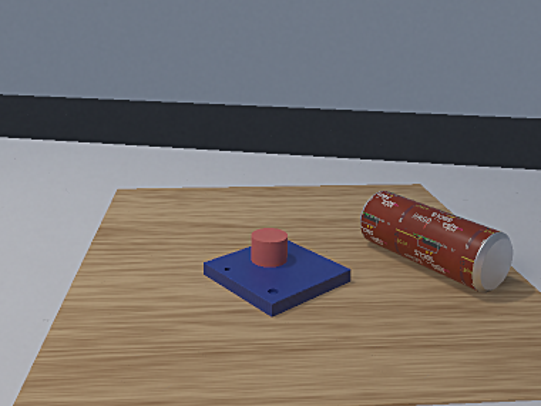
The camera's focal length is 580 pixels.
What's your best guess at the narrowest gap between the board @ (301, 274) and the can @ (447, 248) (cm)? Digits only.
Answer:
5.9
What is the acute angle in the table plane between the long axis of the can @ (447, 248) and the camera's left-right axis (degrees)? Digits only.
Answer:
53
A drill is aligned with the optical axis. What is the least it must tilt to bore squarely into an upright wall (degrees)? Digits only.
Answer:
20
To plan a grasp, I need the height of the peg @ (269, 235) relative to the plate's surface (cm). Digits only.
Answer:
2.3
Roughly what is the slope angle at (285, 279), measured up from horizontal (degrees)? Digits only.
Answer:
0
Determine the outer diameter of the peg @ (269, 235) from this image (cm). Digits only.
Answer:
3.2
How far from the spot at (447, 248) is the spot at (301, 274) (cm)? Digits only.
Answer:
12.4
